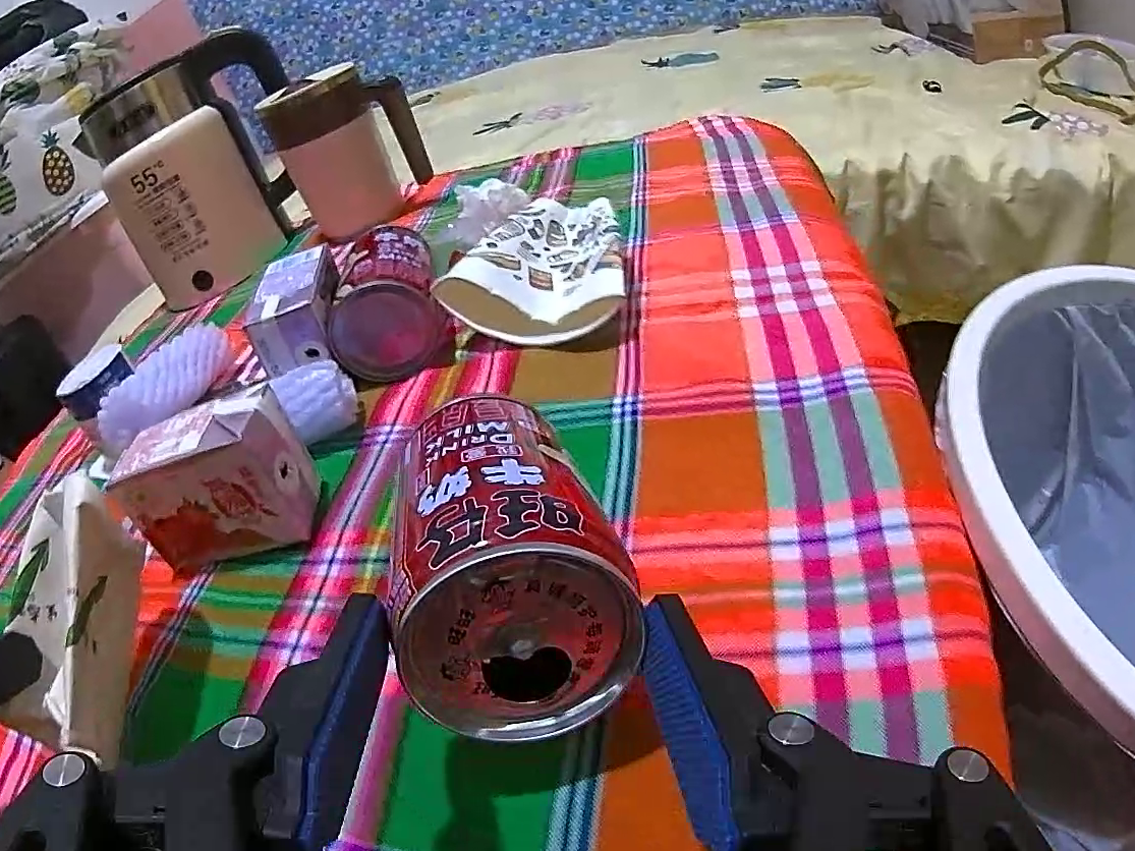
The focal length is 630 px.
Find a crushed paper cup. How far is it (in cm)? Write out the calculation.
Pixel: (531, 267)
Edge pixels: (435, 281), (623, 266)
Size in pixels = sqrt((623 - 435)^2 + (281 - 266)^2) = 189 px
Physical size: about 8.1 cm
Depth = focal length * physical size / size in pixels = 630 * 8.1 / 189 = 27.0 cm
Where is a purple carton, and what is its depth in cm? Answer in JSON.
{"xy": [292, 303], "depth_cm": 26.4}
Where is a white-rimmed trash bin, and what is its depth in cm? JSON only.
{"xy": [1023, 555], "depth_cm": 12.3}
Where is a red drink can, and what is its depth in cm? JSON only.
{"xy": [514, 560], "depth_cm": 10.2}
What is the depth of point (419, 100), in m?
1.270
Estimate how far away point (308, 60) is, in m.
1.305
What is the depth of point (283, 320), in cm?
26.5
